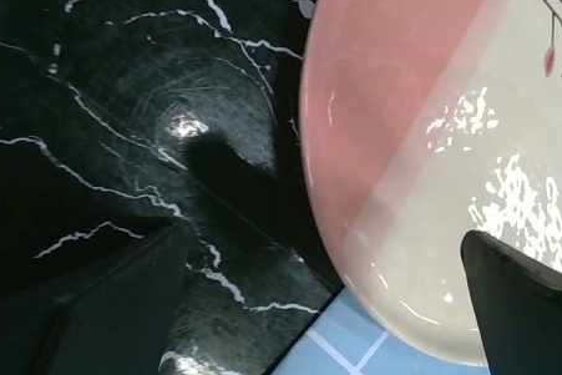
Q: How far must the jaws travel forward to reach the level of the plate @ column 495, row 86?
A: 7.2 centimeters
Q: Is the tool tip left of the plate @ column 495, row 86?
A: Yes
